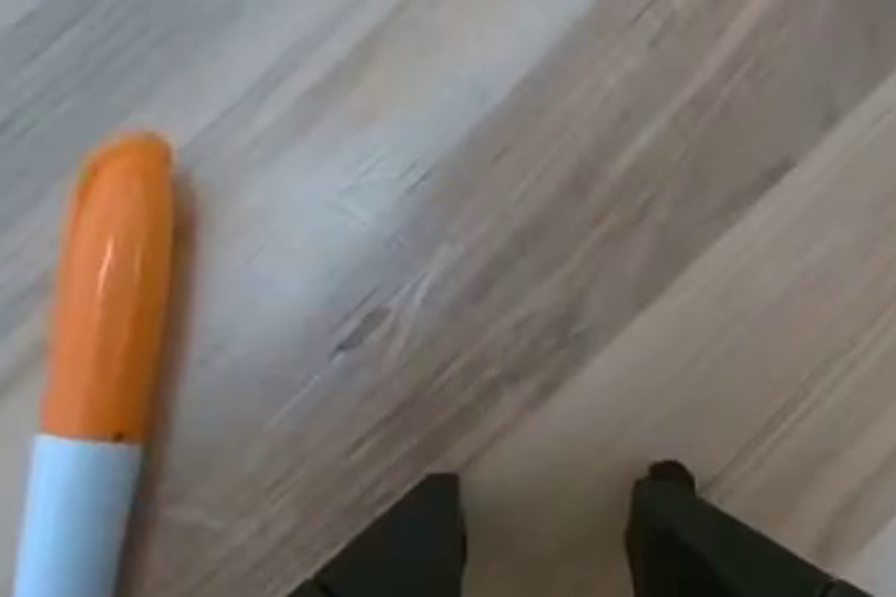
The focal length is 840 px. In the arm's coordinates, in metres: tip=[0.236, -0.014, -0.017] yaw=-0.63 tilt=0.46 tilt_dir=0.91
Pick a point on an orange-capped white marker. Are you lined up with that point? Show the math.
Orange-capped white marker: at (99, 389)
Spot straight below the gripper: (551, 515)
Gap right in the image ≈ -0.056 m
Gap up in the image ≈ 0.016 m
Image right, in the arm's axes = (cos(yaw), sin(yaw)) = (cos(-0.63), sin(-0.63)) = (0.808, -0.589)
Image up, in the arm's axes = (-sin(yaw), cos(yaw)) = (0.589, 0.808)
Move = gap right × image right + gap up × image up = -0.056 × (0.808, -0.589) + 0.016 × (0.589, 0.808) = (-0.036, 0.046) m
New position = tip + move = (0.236, -0.014) + (-0.036, 0.046) = (0.200, 0.032) m
Length of the move = √((-0.036)² + 0.046²) = 0.058 m
Lined up (within 0.02 m)? 0.058 ≥ 0.02, so no
